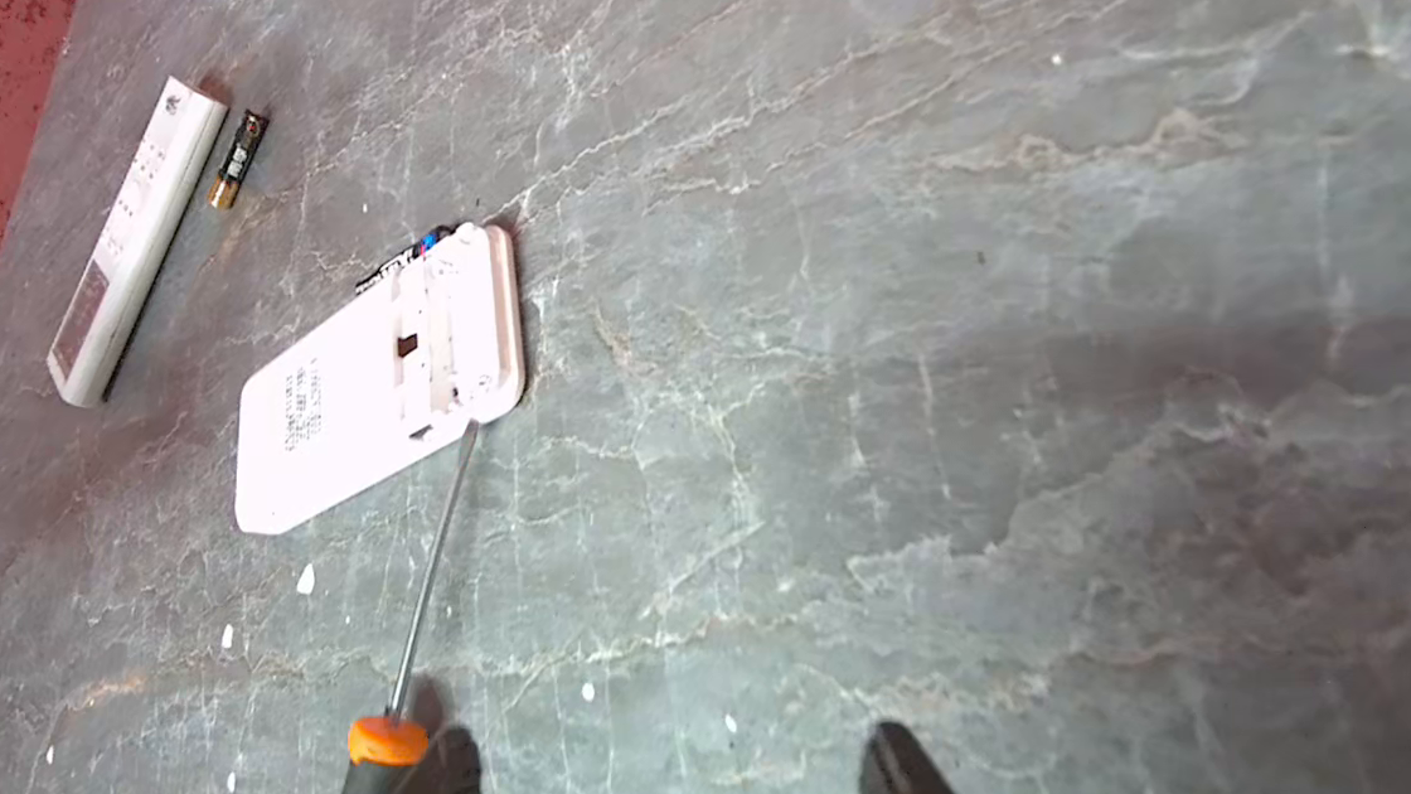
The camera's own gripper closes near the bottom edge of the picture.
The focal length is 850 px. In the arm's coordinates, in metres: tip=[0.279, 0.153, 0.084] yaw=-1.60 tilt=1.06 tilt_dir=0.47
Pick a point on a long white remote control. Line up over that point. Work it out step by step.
Long white remote control: at (187, 117)
Spot straight below the gripper: (920, 742)
Gap right in the image ≈ -0.326 m
Gap up in the image ≈ 0.246 m
Image right, in the arm's axes = (cos(yaw), sin(yaw)) = (cos(-1.60), sin(-1.60)) = (-0.029, -1.000)
Image up, in the arm's axes = (-sin(yaw), cos(yaw)) = (1.000, -0.029)
Move = gap right × image right + gap up × image up = -0.326 × (-0.029, -1.000) + 0.246 × (1.000, -0.029) = (0.255, 0.319) m
New position = tip + move = (0.279, 0.153) + (0.255, 0.319) = (0.534, 0.472) m
Length of the move = √(0.255² + 0.319²) = 0.408 m
Lined up before the move (within 0.02 m)? 0.408 ≥ 0.02, so no
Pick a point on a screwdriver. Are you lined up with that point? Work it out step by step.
Screwdriver: at (388, 737)
Spot straight below the gripper: (920, 742)
Gap right in the image ≈ -0.138 m
Gap up in the image ≈ -0.003 m
Image right, in the arm's axes = (cos(yaw), sin(yaw)) = (cos(-1.60), sin(-1.60)) = (-0.029, -1.000)
Image up, in the arm's axes = (-sin(yaw), cos(yaw)) = (1.000, -0.029)
Move = gap right × image right + gap up × image up = -0.138 × (-0.029, -1.000) + (-0.003) × (1.000, -0.029) = (0.001, 0.138) m
New position = tip + move = (0.279, 0.153) + (0.001, 0.138) = (0.280, 0.291) m
Length of the move = √(0.001² + 0.138²) = 0.138 m
Lined up (within 0.02 m)? 0.138 ≥ 0.02, so no
